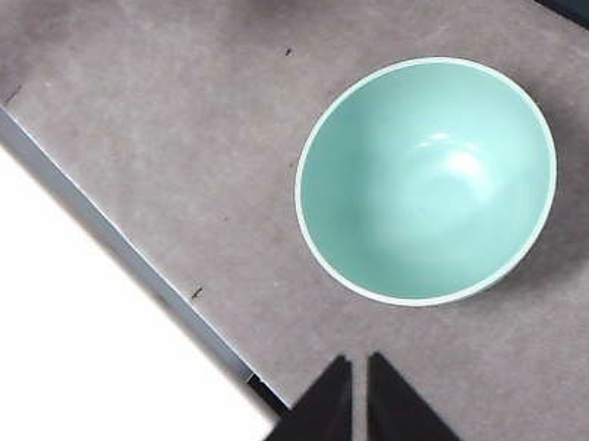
Now determine: pixel column 443, row 428 or pixel column 386, row 345, which is farther from the camera? Answer in a sentence.
Ranking pixel column 443, row 428 and pixel column 386, row 345 by depth, the farther comes out as pixel column 386, row 345.
Now determine: pixel column 586, row 128 or pixel column 267, row 91, which is farther from the camera? Answer in a sentence.
Ranking pixel column 586, row 128 and pixel column 267, row 91 by depth, the farther comes out as pixel column 267, row 91.
Now determine: pixel column 57, row 18 or pixel column 512, row 381, which is farther from the camera? Answer in a sentence.
Ranking pixel column 57, row 18 and pixel column 512, row 381 by depth, the farther comes out as pixel column 57, row 18.
